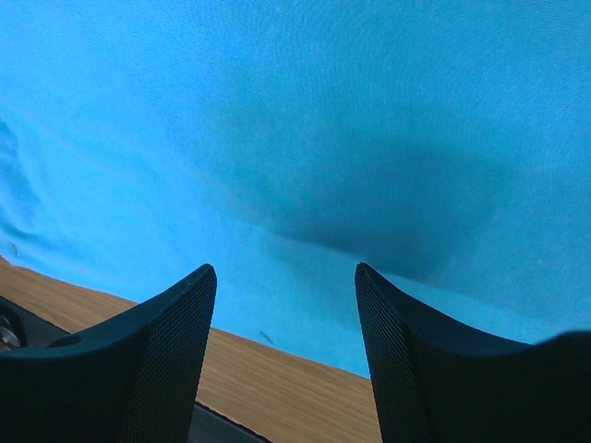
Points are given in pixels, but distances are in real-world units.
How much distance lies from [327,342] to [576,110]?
150 millimetres

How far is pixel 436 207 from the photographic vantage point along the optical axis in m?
0.133

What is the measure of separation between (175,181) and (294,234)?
6.6 centimetres

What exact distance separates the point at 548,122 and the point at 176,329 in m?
0.123

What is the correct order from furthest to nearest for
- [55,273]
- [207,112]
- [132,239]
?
[55,273] → [132,239] → [207,112]

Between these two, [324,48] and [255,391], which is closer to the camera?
[324,48]

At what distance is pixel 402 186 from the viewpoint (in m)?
0.134

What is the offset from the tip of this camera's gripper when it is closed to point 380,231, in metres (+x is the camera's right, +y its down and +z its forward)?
(0.040, -0.016, -0.001)

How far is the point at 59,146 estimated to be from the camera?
205 mm

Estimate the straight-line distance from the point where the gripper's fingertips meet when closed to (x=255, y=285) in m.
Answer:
0.052

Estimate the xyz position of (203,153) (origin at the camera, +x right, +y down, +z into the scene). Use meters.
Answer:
(-0.043, -0.032, 0.164)

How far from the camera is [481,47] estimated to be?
0.103 metres

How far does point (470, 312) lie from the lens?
15.0cm

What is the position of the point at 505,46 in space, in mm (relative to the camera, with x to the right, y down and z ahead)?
(58, -50, 101)

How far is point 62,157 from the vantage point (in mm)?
208

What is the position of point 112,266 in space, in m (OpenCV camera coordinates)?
(-0.128, 0.029, 0.247)

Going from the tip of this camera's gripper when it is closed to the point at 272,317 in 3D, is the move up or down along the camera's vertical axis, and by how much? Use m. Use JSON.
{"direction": "down", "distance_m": 0.033}

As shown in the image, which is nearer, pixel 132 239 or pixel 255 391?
pixel 132 239

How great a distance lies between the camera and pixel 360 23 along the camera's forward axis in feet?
0.369

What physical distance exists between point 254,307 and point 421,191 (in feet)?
0.387

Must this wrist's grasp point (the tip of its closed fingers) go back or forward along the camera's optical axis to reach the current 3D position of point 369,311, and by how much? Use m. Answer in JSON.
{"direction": "back", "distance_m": 0.032}

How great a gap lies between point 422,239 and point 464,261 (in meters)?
0.018

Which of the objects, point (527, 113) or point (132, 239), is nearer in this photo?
point (527, 113)

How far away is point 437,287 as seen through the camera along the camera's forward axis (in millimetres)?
150

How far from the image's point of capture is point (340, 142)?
5.32 inches

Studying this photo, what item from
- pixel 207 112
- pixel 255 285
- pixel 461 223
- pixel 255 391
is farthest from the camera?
pixel 255 391

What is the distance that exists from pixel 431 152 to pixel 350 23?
50 millimetres
